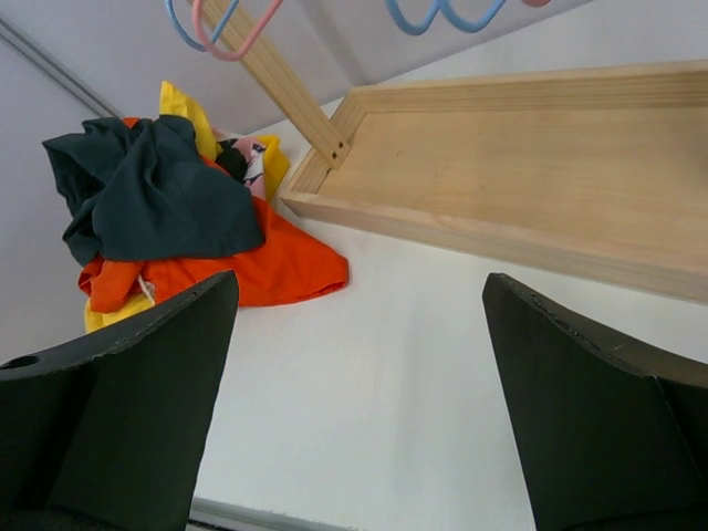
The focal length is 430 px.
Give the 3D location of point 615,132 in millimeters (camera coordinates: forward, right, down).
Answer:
(489, 296, -164)

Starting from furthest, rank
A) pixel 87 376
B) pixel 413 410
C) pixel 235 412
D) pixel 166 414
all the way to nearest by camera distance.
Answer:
pixel 235 412
pixel 413 410
pixel 166 414
pixel 87 376

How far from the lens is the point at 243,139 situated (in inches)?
31.23

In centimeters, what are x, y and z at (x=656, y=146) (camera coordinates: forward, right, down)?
(45.7, 32.1, -13.8)

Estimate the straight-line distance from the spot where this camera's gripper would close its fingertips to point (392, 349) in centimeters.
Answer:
37.6

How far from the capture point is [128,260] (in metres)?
0.598

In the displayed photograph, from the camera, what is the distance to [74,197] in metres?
0.709

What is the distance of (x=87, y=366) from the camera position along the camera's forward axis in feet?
0.247

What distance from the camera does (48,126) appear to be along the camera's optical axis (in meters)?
0.887

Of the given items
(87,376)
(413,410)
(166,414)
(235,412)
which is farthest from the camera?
(235,412)

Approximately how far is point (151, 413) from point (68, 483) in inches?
1.06

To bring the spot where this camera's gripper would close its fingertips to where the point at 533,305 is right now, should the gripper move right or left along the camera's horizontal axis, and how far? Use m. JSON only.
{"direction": "right", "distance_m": 0.048}

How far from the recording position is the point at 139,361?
96 millimetres

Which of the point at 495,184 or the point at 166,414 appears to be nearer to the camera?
the point at 166,414

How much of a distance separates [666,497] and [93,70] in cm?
99.1

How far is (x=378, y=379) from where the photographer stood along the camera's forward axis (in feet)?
1.648

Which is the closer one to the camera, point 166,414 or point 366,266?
point 166,414

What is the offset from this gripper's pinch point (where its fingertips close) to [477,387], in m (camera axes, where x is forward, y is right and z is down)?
(0.289, 0.123, 0.097)

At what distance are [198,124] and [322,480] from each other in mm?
569

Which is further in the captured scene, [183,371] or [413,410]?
[413,410]

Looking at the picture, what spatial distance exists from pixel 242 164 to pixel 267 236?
0.194 meters

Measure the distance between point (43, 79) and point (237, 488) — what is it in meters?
0.839

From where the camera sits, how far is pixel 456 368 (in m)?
0.462

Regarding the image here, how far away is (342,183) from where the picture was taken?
693 mm

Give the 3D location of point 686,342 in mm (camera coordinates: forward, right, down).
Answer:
(361, 277, 56)

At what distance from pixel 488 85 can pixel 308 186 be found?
302 mm

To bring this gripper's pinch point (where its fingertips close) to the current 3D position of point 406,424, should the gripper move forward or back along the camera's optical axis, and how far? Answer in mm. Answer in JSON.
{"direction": "forward", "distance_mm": 305}
